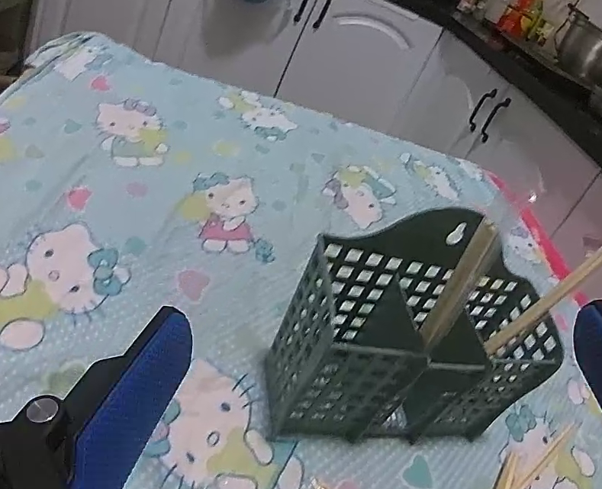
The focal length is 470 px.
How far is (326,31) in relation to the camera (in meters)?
1.31

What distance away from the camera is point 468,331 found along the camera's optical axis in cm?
29.5

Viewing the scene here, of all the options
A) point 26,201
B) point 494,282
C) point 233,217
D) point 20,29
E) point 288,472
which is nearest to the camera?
point 288,472

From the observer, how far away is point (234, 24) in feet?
4.18

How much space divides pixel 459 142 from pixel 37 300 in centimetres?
110.2

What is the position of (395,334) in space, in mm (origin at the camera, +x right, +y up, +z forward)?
(58, -58, 290)

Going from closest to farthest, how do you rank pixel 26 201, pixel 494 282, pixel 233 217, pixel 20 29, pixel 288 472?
pixel 288 472 → pixel 494 282 → pixel 26 201 → pixel 233 217 → pixel 20 29

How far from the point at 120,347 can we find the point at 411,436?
21.9cm

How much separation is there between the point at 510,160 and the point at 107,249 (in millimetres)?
883

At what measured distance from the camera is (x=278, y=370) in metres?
0.31

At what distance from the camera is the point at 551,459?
1.139 ft

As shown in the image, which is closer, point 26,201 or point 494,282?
point 494,282

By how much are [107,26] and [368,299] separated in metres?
1.31

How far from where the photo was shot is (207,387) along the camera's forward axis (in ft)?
1.01

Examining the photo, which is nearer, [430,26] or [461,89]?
[461,89]

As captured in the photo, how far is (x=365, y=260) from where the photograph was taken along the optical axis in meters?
0.30

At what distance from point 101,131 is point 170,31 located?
968 mm

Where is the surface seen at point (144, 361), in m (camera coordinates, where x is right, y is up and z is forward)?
(-0.034, -0.026, 0.096)

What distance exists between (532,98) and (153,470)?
3.263ft

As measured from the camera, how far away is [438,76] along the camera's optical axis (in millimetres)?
1325

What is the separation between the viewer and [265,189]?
50.9 cm

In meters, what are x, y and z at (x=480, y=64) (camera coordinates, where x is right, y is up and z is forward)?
(0.472, 0.478, 1.123)

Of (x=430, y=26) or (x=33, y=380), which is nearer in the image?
(x=33, y=380)
